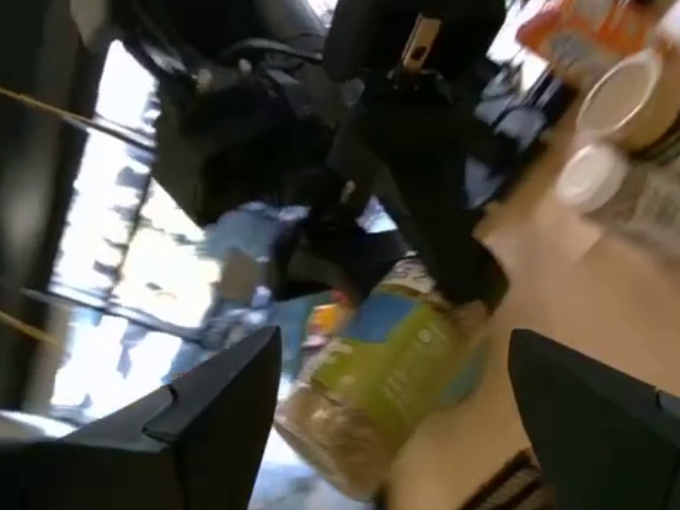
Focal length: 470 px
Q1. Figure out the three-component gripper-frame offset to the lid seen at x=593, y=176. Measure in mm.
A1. 146 mm to the right / 7 mm up / 208 mm forward

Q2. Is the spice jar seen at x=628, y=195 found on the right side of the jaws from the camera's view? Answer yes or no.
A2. yes

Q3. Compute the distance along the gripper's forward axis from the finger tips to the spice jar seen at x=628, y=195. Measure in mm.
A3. about 202 mm

